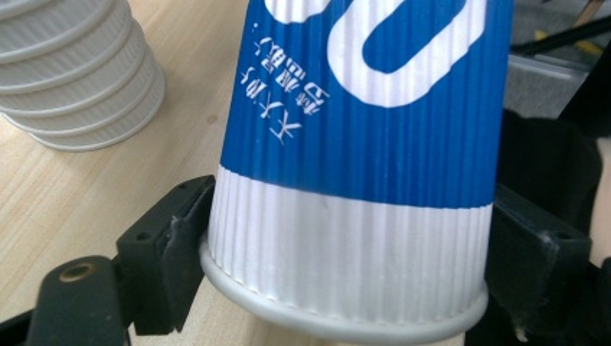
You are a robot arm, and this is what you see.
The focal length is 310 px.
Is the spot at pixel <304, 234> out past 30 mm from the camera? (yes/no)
Yes
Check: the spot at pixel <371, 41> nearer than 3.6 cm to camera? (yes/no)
No
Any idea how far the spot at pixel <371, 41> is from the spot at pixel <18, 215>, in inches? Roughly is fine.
Approximately 7 in
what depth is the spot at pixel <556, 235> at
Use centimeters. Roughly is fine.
Approximately 6 cm
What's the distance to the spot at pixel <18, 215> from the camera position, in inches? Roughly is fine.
Approximately 6 in
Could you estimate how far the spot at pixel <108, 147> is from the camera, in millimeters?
Approximately 166 mm
